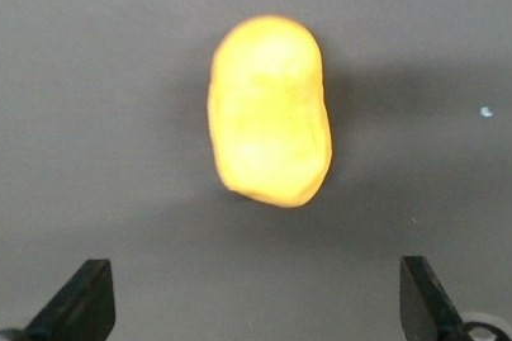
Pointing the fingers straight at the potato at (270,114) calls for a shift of 0.2 cm right and 5.2 cm up.
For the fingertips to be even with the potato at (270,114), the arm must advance 7.0 cm.
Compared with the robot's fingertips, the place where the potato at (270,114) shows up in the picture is higher.
